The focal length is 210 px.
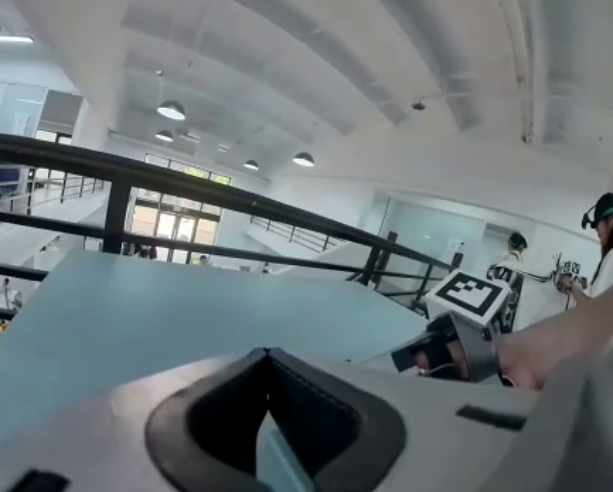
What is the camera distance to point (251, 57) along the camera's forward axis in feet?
9.99

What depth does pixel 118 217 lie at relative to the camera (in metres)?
0.47

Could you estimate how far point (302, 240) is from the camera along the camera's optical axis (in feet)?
19.68

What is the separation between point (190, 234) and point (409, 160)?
21.248 ft

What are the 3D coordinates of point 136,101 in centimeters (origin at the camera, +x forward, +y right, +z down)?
(386.4, -432.9, -394.2)

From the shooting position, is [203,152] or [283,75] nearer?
[283,75]

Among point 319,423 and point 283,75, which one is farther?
point 283,75

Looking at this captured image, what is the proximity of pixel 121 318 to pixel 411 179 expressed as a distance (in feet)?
16.16

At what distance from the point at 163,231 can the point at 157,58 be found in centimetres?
486.5

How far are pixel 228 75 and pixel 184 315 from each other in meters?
4.91

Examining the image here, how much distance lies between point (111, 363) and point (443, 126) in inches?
210.23

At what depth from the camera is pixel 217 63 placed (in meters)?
3.04

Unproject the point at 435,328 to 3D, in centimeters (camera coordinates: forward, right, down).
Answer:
(17.3, 11.4, 7.0)

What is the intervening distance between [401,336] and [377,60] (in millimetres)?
3969

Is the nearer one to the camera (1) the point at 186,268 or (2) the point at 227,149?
(1) the point at 186,268

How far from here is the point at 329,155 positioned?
552.4 cm

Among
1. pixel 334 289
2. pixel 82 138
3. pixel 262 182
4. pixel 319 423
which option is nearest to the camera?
pixel 319 423

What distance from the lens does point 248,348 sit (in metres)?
0.33

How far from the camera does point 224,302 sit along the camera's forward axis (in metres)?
0.45

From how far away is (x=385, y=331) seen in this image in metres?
0.62

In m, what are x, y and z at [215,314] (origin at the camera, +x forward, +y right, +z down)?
(0.386, -0.176, 0.137)

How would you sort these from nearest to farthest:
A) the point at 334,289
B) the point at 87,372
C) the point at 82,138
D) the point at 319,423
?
the point at 319,423 < the point at 87,372 < the point at 334,289 < the point at 82,138

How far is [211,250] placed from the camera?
2.372ft
